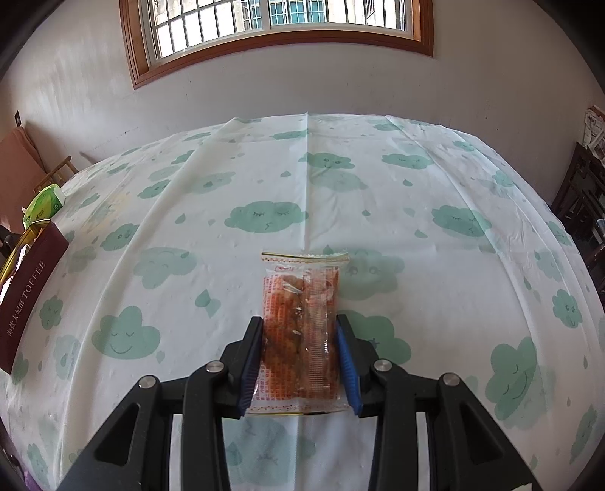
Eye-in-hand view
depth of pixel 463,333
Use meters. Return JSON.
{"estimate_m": 0.114}

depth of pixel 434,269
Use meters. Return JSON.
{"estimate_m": 0.148}

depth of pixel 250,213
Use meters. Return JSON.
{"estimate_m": 0.203}

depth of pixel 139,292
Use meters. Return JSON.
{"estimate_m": 0.153}

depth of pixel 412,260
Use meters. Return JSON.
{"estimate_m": 0.155}

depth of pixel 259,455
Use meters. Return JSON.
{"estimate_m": 0.084}

